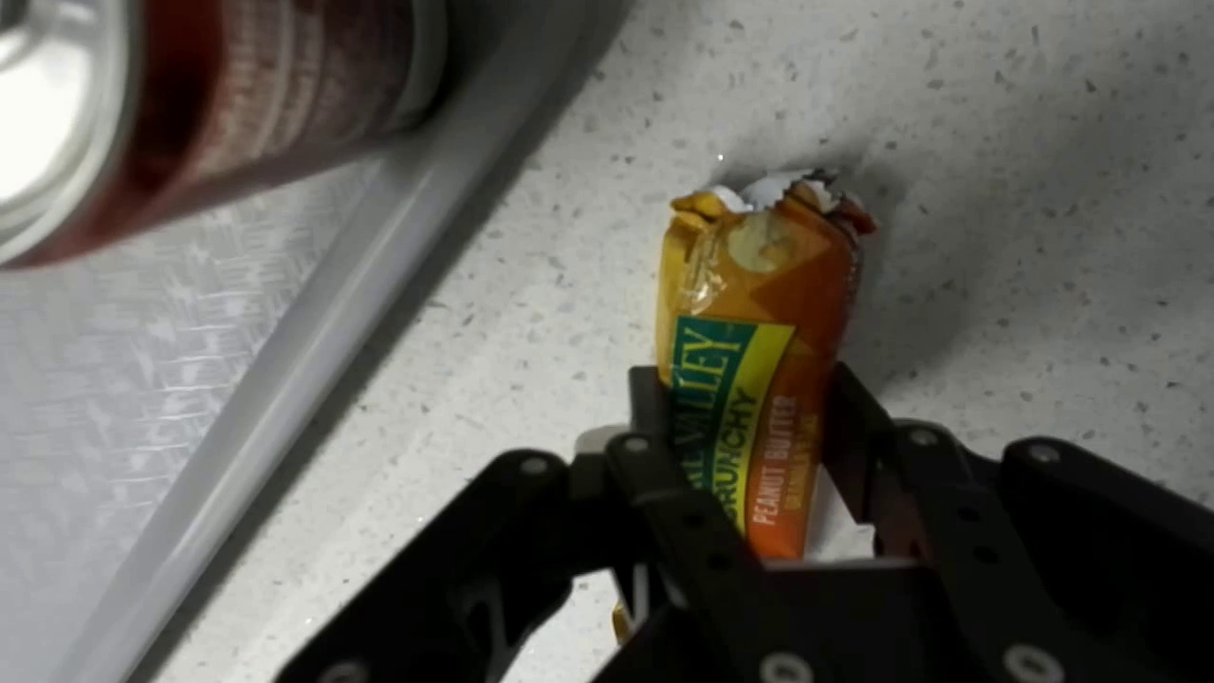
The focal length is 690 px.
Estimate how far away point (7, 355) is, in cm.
18.0
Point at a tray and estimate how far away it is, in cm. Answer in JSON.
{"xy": [275, 407], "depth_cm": 16.9}
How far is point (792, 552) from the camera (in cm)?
16.4
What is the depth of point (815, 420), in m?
0.15
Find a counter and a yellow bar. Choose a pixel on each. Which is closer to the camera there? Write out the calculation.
Counter: pixel (1024, 237), depth ≈ 16.6 cm
Yellow bar: pixel (760, 275), depth ≈ 13.9 cm
Comparison: 13.9 < 16.6
Closer to the camera: yellow bar
